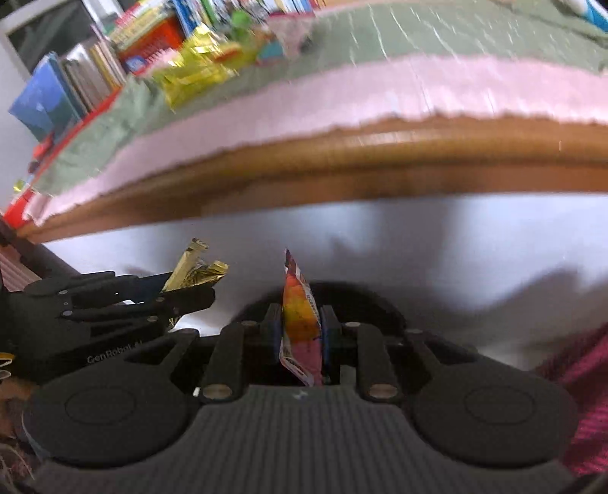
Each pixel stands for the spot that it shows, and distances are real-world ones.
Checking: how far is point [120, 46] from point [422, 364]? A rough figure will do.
0.97 metres
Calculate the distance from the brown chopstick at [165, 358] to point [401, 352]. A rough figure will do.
This image doesn't seem to have a brown chopstick in it.
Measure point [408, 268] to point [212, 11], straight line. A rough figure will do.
0.76 metres
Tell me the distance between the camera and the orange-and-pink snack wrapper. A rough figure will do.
0.12 metres
